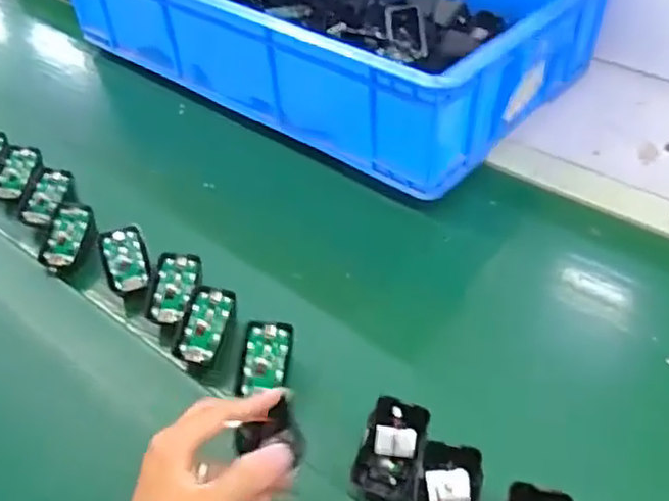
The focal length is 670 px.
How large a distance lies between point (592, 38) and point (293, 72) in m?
0.41

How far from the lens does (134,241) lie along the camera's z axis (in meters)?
0.66

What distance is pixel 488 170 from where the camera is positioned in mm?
739

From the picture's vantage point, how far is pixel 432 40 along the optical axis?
0.95 meters

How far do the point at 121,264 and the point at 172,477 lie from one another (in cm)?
30.4

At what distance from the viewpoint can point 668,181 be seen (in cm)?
73.0

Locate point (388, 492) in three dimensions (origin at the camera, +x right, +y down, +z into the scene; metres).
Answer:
(0.039, 0.176, 0.489)

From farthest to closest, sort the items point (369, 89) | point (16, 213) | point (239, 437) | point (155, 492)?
1. point (16, 213)
2. point (369, 89)
3. point (239, 437)
4. point (155, 492)

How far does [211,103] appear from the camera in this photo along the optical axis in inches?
35.09

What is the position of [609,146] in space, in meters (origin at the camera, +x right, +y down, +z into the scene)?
(0.318, -0.121, 0.783)

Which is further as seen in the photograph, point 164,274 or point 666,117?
point 666,117

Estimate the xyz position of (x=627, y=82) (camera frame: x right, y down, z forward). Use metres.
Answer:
(0.380, -0.218, 0.877)

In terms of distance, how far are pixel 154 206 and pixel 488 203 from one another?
0.37 meters

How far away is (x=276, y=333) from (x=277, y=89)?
333mm

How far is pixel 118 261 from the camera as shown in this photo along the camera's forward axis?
645mm

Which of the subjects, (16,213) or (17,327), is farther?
(16,213)

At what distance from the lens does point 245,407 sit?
42.8 cm

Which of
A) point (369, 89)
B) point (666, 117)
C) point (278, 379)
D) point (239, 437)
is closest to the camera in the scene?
point (239, 437)

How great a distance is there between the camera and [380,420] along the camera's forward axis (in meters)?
0.50

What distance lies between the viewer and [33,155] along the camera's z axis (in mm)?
767

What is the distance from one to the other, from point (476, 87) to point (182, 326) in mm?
361

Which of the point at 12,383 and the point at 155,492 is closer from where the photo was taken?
the point at 155,492

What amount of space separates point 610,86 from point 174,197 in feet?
1.85
